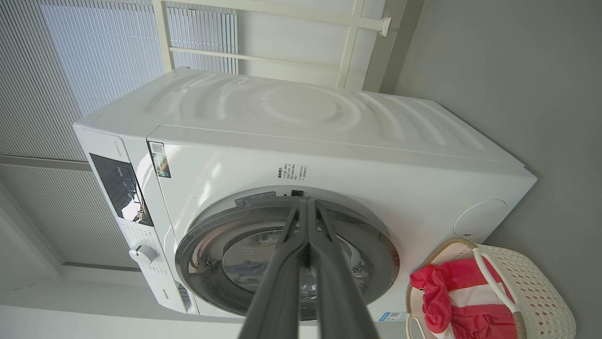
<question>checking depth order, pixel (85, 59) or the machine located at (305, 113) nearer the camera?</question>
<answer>Between pixel (85, 59) and the machine located at (305, 113), the one that comes first in depth is the machine located at (305, 113).</answer>
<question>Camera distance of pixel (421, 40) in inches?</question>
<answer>The distance between the lens and pixel (421, 40) is 35.9 inches.</answer>
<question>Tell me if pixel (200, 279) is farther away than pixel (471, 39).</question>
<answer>nope</answer>
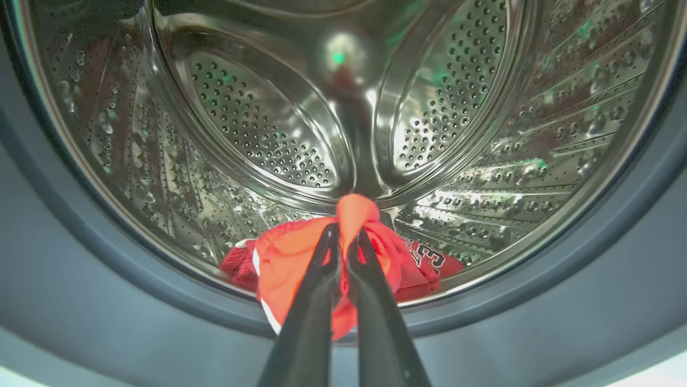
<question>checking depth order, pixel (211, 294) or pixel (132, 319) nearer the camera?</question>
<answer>Between pixel (211, 294) and pixel (132, 319), the one that comes first in depth is pixel (132, 319).</answer>
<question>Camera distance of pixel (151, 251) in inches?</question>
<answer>The distance between the lens and pixel (151, 251) is 8.0 inches.</answer>
